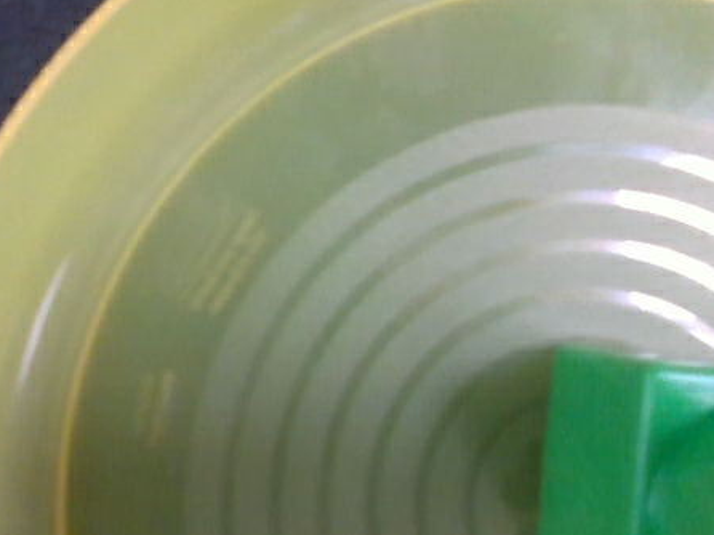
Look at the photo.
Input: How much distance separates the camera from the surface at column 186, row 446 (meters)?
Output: 0.141 meters.
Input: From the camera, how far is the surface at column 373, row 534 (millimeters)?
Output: 141 millimeters.
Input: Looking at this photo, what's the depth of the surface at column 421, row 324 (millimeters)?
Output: 143 millimeters.
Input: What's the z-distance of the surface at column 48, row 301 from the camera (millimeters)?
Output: 137 millimeters.
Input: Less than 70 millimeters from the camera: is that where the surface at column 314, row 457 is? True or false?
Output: False.
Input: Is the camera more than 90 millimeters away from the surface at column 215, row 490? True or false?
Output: True.
